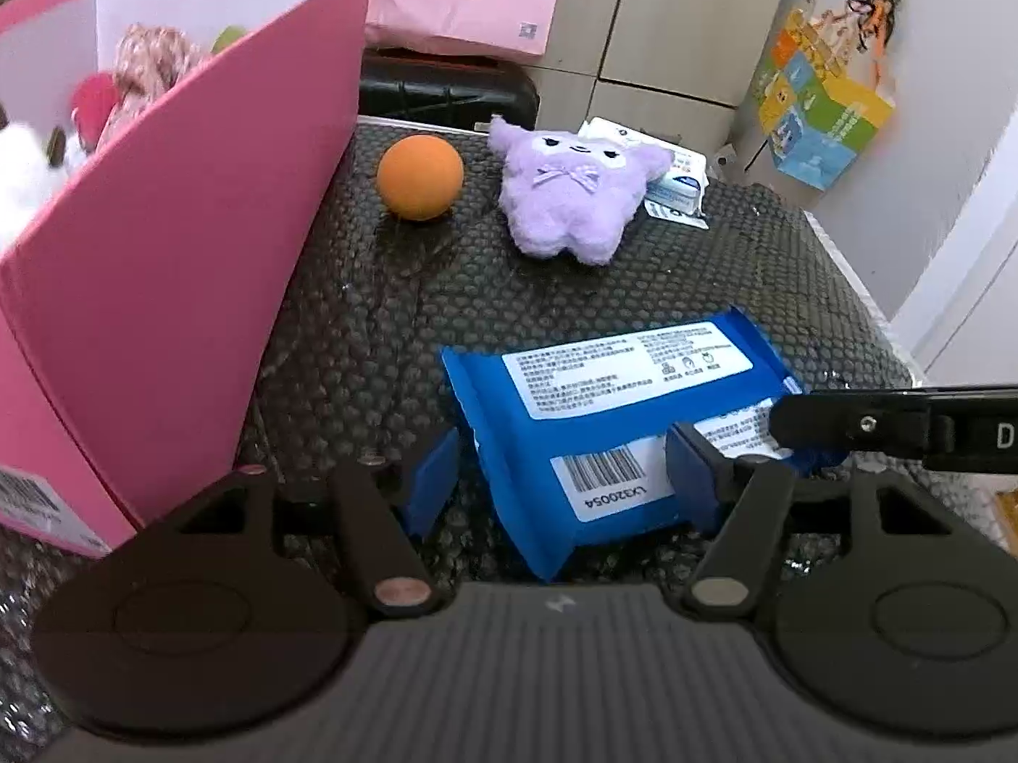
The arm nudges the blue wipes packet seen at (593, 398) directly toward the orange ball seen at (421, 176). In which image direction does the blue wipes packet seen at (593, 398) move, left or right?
Left

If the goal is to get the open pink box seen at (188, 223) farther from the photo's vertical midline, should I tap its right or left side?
Right

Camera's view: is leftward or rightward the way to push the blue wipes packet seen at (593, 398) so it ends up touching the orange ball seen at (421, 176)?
Leftward

